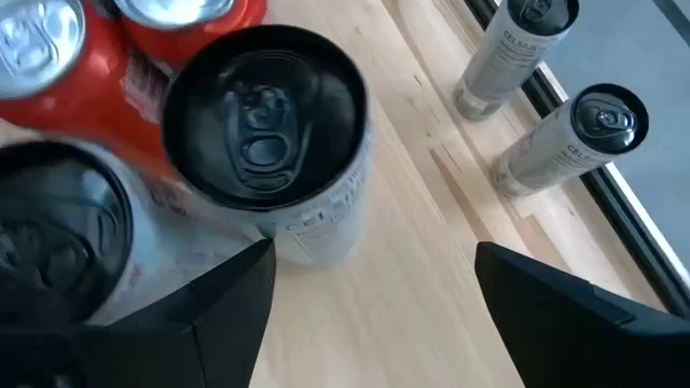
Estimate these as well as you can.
Input: From the camera's view, the space between the silver canned beverage at pixel (266,133) and the red soda can at pixel (82,86) lies on which side of the red soda can at pixel (82,86), right or left?
Output: Right
Input: To nudge the red soda can at pixel (82,86) with the gripper, which way should the gripper head, right or left, from the camera's view?
Output: Left
